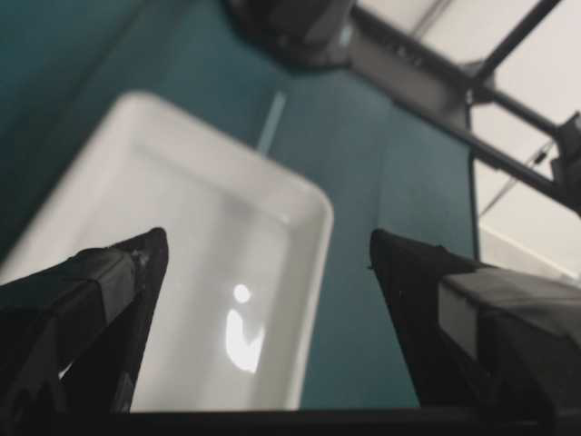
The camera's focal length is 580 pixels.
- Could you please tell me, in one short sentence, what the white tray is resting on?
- The white tray is on a dark teal surface.
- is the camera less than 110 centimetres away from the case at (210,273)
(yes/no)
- yes
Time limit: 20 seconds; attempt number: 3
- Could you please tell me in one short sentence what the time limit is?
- The time limit is 20 seconds.
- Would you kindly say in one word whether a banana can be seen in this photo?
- No
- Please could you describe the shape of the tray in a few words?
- Rectangular with rounded corners
